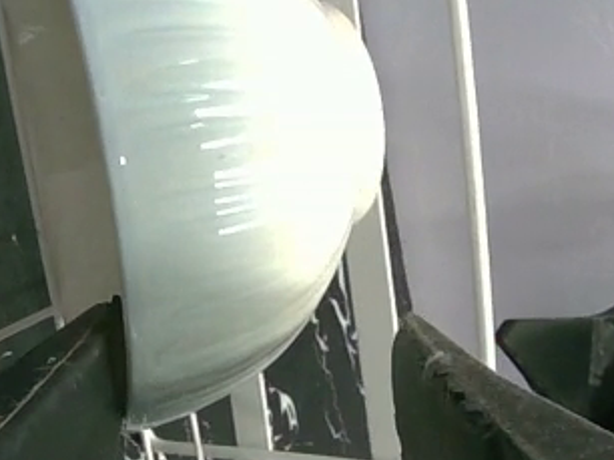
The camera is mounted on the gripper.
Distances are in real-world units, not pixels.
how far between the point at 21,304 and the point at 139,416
134 mm.
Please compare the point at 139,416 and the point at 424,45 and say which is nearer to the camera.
The point at 139,416.
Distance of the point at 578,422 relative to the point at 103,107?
74 mm.
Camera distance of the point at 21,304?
254 mm.
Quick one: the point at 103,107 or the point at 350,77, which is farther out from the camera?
The point at 350,77.
